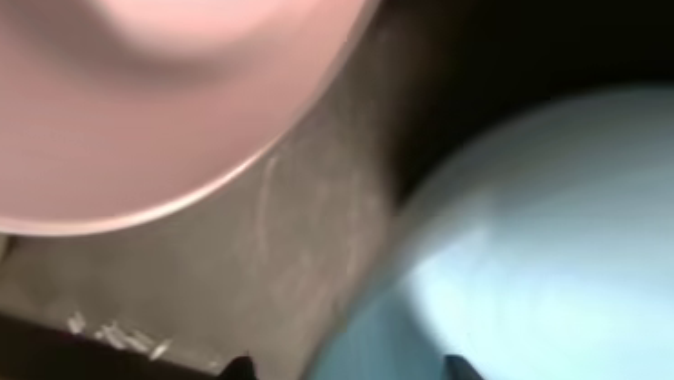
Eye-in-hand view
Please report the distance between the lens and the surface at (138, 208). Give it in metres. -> 0.085 m.
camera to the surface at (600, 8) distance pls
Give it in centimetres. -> 10.8 cm.
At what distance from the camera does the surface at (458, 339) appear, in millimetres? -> 131 mm.
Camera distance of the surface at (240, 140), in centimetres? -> 8.5 cm.
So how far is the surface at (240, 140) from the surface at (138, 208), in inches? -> 0.7 in.
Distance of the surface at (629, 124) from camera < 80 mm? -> No.
